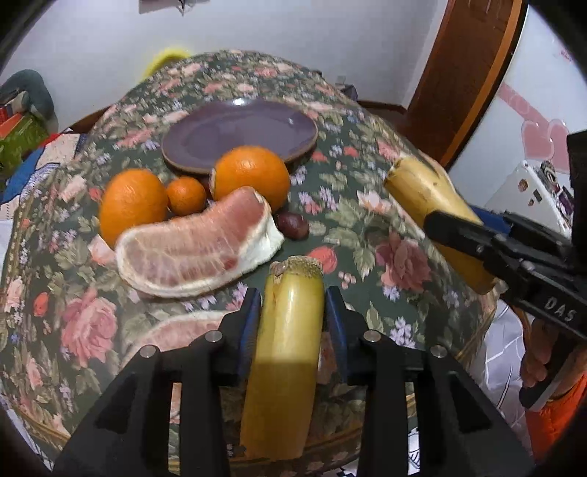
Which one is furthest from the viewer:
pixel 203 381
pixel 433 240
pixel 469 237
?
pixel 433 240

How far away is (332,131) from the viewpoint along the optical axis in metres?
0.300

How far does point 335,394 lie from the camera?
0.109m

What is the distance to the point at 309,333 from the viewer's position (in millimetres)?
99

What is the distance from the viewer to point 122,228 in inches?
4.74

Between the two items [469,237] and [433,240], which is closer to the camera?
[469,237]

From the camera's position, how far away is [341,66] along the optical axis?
1.379 m

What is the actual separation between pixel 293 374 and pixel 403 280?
0.125 m

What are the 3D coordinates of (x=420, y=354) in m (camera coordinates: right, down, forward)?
(0.049, 0.045, 0.068)

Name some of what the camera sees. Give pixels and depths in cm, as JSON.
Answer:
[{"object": "pomelo wedge", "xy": [198, 246], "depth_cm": 13.4}]

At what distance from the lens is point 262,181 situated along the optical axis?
15.9 cm

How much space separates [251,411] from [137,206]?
0.460 feet

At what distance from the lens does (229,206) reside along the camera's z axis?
145 mm

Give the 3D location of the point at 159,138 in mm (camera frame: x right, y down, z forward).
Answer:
(-180, -131, 242)

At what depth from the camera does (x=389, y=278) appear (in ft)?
0.548

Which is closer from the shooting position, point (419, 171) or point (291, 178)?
point (419, 171)

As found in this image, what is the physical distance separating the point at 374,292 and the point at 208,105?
33.6cm

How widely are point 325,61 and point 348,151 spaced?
1.600 metres
